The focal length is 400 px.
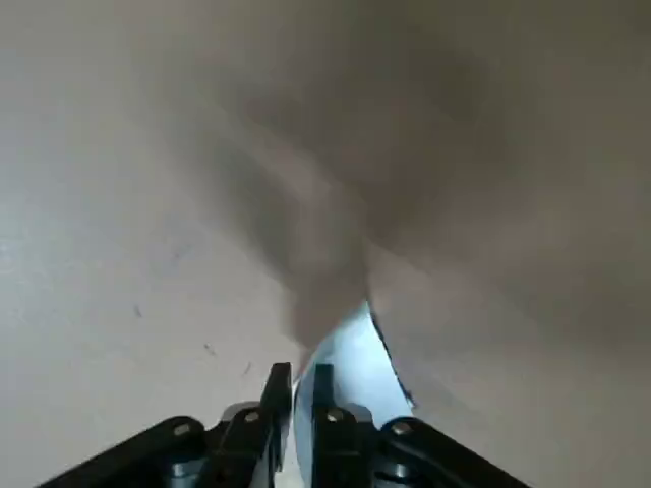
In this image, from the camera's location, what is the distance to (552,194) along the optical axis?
15.8 centimetres

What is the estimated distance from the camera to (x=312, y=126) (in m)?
0.157

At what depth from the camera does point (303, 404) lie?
0.170m

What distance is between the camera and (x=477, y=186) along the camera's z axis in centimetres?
15.9

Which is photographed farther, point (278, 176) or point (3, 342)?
point (3, 342)

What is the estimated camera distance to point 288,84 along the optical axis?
0.507 feet

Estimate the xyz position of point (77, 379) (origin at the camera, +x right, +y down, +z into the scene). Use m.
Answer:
(-0.117, 0.063, 0.184)

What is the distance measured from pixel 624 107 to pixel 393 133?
89mm

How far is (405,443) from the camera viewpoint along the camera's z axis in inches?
3.79

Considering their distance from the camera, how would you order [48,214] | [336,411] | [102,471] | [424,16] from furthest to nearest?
[48,214] → [424,16] → [336,411] → [102,471]

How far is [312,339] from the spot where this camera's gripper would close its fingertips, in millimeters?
23

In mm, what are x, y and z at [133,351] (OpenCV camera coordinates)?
(-89, 48, 179)

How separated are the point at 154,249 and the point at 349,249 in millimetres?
84

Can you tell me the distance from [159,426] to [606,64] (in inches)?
7.67

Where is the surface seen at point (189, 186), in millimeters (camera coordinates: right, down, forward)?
(-57, -25, 164)

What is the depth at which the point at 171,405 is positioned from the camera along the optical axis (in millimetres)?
184

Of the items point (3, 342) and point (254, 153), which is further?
point (3, 342)

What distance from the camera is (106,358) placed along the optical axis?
181 millimetres

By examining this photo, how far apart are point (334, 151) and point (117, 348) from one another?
0.433 feet

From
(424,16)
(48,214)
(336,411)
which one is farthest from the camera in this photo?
(48,214)

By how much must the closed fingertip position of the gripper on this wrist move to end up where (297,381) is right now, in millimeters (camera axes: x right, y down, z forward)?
(-5, 7, 22)

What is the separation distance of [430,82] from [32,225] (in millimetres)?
178

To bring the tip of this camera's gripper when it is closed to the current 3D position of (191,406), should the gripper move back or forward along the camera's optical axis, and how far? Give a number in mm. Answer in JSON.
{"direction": "forward", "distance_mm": 28}

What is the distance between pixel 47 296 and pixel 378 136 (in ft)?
0.533

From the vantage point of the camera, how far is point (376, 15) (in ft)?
0.486

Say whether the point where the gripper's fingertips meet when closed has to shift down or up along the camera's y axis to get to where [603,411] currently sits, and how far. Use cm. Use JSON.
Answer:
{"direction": "down", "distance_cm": 1.9}
